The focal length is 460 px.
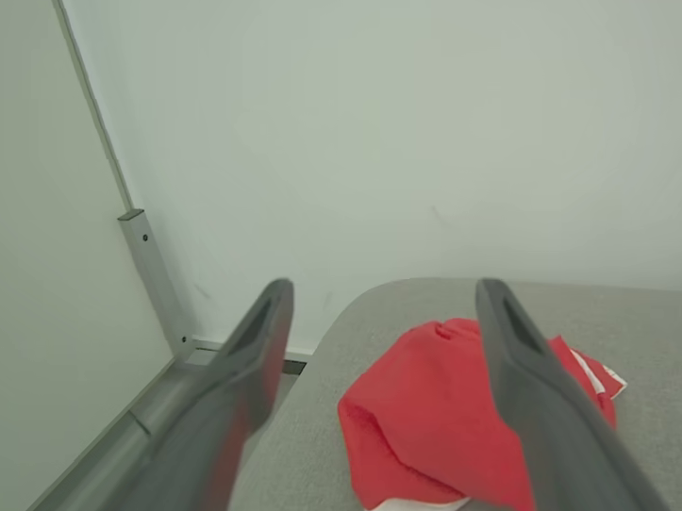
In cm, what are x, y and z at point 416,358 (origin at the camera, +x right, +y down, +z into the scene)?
(5.2, 7.2, 32.0)

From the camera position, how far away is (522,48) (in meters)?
0.512

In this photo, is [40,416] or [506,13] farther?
[40,416]

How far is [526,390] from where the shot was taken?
8.0 centimetres

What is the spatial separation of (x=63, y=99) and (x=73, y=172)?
0.099m

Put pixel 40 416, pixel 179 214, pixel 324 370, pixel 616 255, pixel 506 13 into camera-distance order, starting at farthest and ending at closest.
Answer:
pixel 179 214, pixel 40 416, pixel 616 255, pixel 506 13, pixel 324 370

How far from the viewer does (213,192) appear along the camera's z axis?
75.7cm

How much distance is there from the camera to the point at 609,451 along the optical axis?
0.065m

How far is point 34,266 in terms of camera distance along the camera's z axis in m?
0.635

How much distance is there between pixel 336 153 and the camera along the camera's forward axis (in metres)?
0.652

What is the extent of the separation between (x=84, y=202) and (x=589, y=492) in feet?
2.492

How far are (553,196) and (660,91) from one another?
0.545 feet

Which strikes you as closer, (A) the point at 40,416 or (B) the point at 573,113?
(B) the point at 573,113

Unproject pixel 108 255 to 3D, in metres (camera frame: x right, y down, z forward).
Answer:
(-0.357, -0.001, 0.738)

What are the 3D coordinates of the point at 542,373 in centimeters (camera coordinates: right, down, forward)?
(3.5, 2.1, 7.9)

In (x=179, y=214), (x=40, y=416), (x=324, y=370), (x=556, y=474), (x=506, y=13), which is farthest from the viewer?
(x=179, y=214)

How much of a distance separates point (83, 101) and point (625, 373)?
745mm

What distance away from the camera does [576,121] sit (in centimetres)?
52.7

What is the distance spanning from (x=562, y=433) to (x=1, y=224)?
2.270ft

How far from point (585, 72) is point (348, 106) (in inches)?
11.47

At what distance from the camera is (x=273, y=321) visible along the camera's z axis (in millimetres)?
93

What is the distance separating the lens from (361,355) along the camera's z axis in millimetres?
435

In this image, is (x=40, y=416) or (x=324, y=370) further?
(x=40, y=416)
